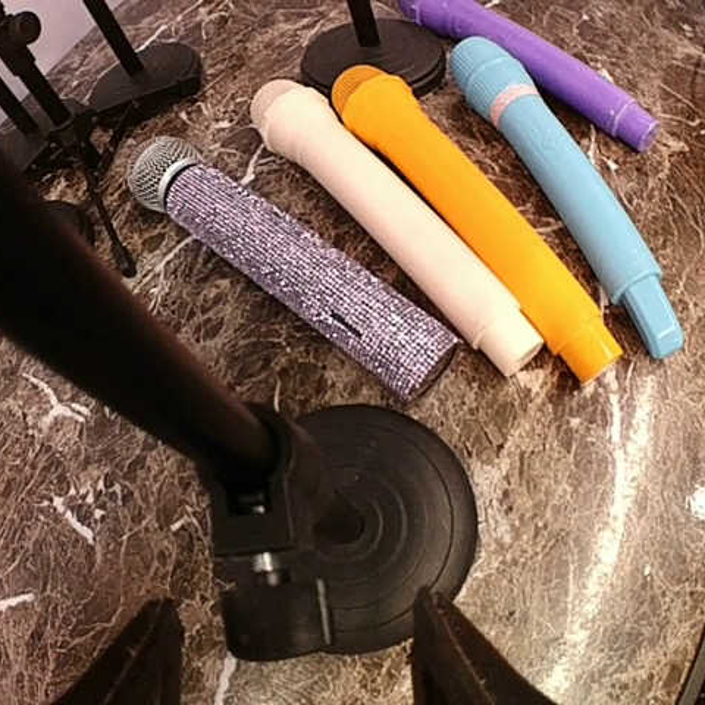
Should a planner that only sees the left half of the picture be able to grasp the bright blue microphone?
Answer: no
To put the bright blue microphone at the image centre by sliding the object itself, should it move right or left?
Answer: left
